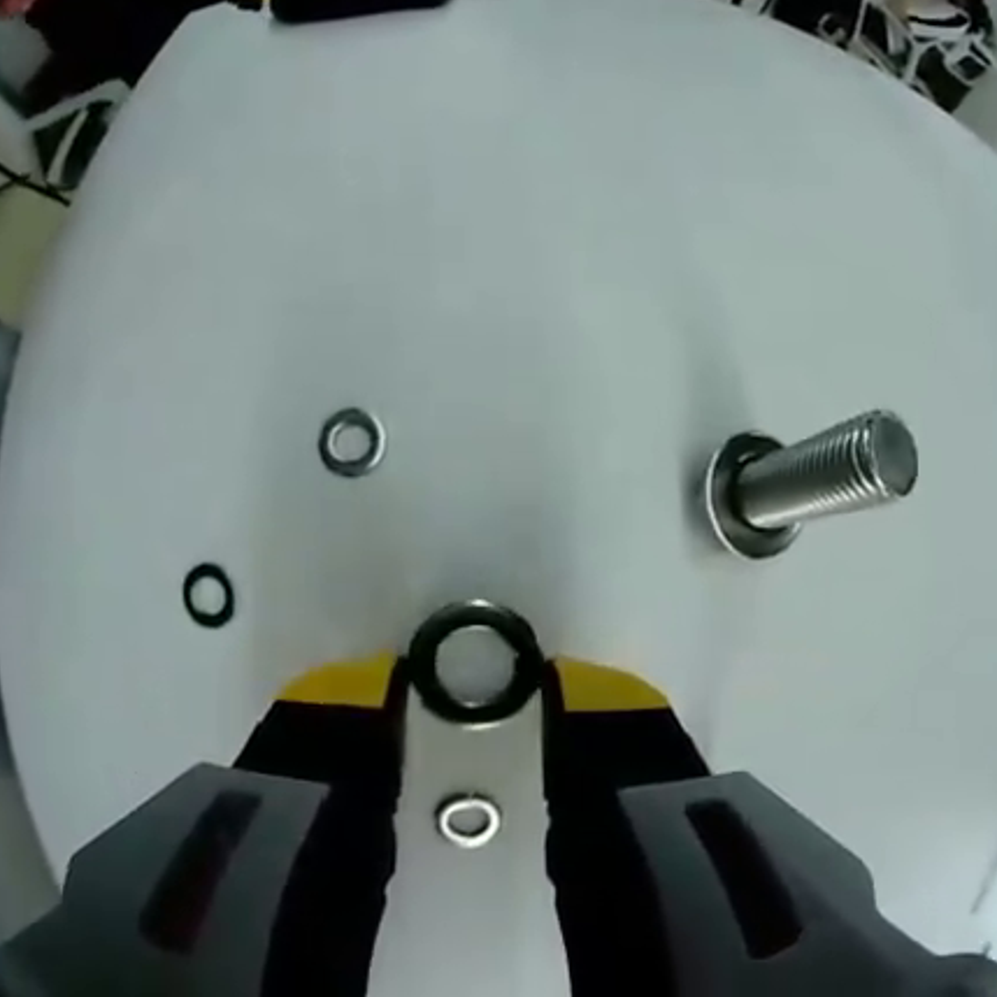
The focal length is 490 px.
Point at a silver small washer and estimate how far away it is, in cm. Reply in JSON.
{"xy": [352, 440], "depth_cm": 13.6}
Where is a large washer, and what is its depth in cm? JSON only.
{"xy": [475, 617], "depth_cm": 12.2}
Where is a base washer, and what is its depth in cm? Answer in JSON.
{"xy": [726, 505], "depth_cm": 11.5}
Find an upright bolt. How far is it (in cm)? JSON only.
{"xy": [812, 472], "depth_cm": 8.4}
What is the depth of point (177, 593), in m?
0.127
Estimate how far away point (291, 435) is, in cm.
13.7
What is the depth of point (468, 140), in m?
0.163
